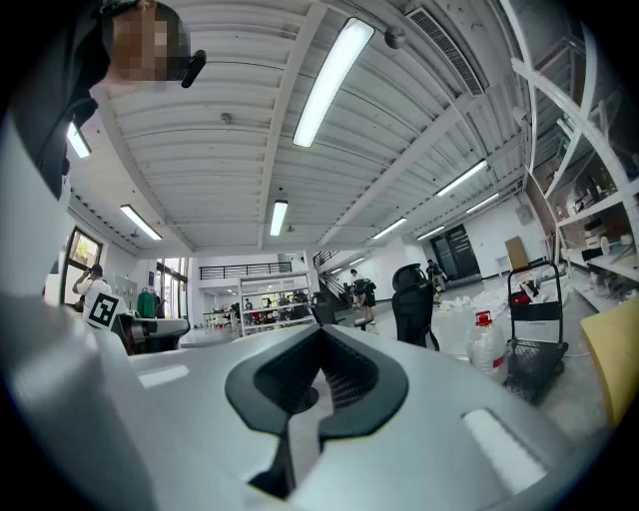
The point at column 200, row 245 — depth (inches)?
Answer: 133.8 in
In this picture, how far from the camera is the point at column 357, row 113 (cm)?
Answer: 133.9 cm
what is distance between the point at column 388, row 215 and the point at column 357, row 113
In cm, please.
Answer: 303.8 cm
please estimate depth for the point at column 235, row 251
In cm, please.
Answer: 388.2 cm
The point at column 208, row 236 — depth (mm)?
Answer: 3097 mm
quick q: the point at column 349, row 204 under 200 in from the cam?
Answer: yes
